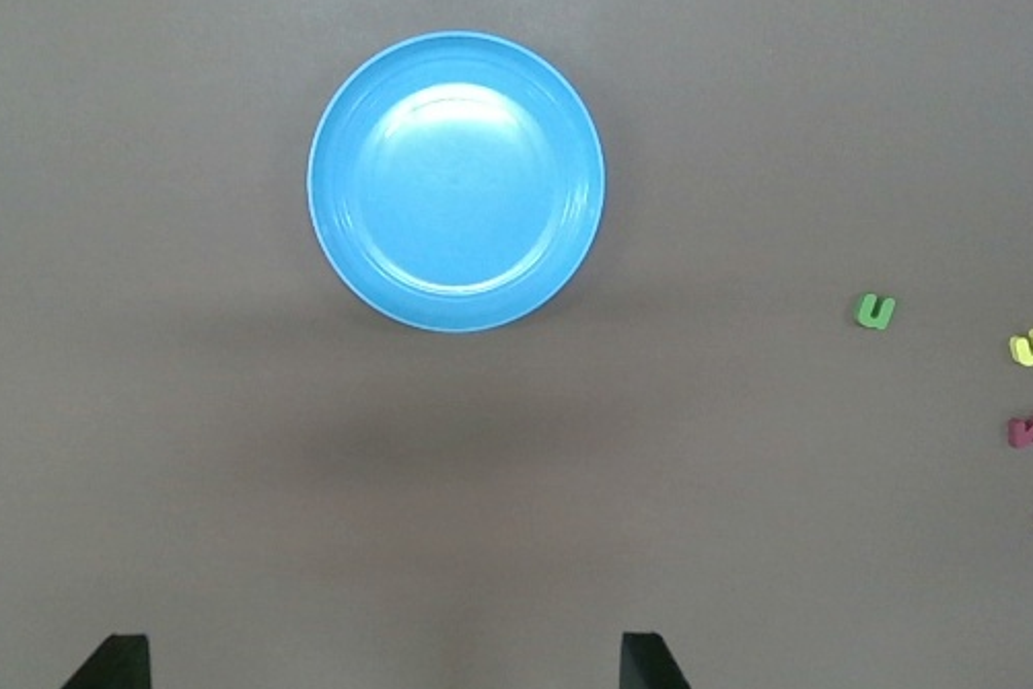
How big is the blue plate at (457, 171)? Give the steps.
True size ~ 19.4 cm
Opposite edges: (456, 33), (456, 330)
Size in the image = 330 - 33 = 297 px
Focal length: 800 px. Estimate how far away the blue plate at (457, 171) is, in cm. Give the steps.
Depth = focal length * true size / size in the image = 800 * 19.4 / 297 = 52.3 cm
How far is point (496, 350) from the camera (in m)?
0.580
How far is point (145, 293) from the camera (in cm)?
56.9
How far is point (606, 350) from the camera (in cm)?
58.1
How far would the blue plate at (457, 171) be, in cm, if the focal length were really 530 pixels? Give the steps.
Depth = focal length * true size / size in the image = 530 * 19.4 / 297 = 34.6 cm
